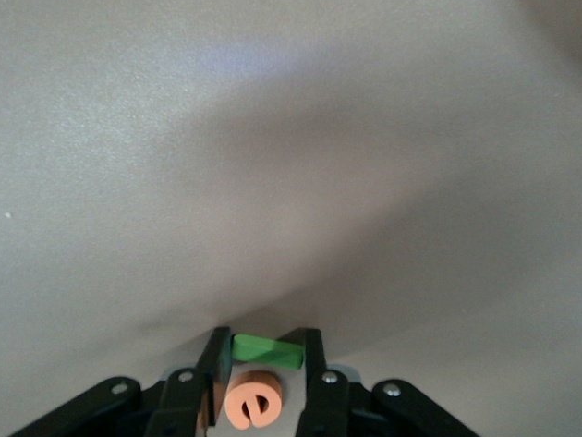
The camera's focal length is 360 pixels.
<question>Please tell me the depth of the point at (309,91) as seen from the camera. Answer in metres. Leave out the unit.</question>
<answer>0.132</answer>
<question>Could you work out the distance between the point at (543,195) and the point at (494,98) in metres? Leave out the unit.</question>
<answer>0.047</answer>
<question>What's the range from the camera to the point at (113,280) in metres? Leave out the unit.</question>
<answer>0.147</answer>
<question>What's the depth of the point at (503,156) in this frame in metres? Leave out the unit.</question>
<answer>0.142</answer>
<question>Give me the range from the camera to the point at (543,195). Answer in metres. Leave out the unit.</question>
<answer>0.147</answer>
